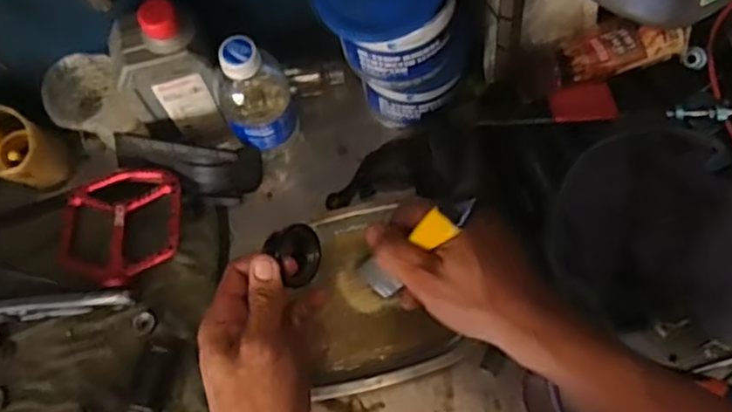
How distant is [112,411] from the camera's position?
57.3 cm

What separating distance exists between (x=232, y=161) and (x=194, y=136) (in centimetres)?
5.3

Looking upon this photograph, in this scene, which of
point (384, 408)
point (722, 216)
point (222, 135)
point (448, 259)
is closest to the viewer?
point (448, 259)

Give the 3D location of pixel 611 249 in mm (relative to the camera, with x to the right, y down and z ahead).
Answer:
(192, 32, 522)

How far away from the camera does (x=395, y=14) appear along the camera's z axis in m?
0.492

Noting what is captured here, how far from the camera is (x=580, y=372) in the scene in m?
0.401

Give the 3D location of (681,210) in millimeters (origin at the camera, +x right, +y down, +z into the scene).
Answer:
(239, 2, 501)

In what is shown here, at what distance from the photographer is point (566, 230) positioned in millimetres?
541

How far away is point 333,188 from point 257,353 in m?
0.254

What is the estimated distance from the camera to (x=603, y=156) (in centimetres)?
52.2

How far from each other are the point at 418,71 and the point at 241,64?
145 millimetres

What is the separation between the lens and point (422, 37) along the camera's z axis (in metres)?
0.495

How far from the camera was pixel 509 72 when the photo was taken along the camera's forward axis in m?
0.591

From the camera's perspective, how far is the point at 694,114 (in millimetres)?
570

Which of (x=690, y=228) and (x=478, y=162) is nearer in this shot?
(x=690, y=228)

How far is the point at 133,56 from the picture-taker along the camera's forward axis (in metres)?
0.519

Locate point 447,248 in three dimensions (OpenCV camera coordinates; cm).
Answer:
(5.4, 2.7, 44.1)

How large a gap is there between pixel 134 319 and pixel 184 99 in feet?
0.651

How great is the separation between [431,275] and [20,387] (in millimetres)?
385

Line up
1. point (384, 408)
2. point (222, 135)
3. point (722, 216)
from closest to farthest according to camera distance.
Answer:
point (722, 216)
point (384, 408)
point (222, 135)

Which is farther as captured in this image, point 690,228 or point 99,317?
point 99,317

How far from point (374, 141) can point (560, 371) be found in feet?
1.059
